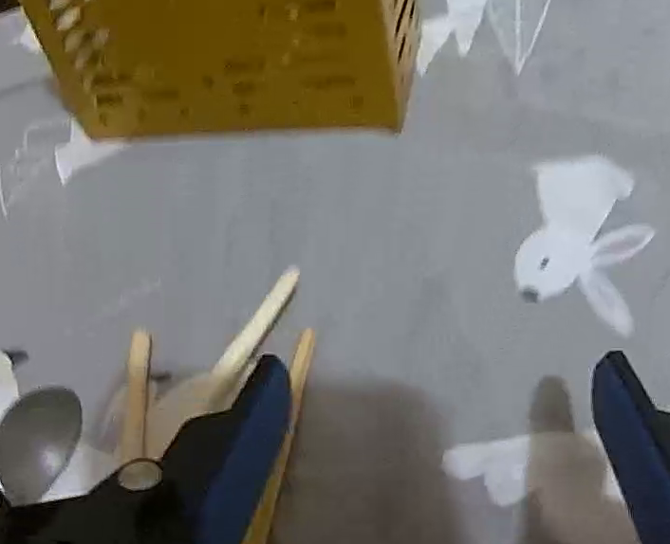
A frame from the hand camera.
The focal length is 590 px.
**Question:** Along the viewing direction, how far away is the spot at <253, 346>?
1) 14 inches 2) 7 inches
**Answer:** 2

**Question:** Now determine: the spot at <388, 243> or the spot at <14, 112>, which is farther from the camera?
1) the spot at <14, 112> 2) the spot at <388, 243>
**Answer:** 1

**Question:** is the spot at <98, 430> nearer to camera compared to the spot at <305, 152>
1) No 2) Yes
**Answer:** 2

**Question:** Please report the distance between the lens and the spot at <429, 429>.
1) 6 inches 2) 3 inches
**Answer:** 1

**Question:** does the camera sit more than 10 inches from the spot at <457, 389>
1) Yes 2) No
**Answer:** 2

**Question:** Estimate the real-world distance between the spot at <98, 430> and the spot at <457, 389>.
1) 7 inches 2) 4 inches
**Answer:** 2

